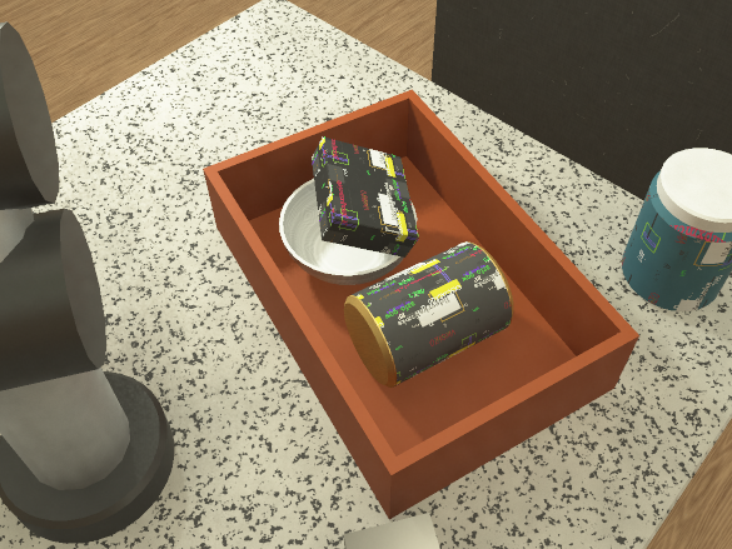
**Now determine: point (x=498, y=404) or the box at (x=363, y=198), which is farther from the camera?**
the box at (x=363, y=198)

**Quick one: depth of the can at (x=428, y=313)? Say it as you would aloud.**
fifty-six centimetres

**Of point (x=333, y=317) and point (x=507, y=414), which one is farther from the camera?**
point (x=333, y=317)

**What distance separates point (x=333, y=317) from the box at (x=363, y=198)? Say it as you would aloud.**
ten centimetres

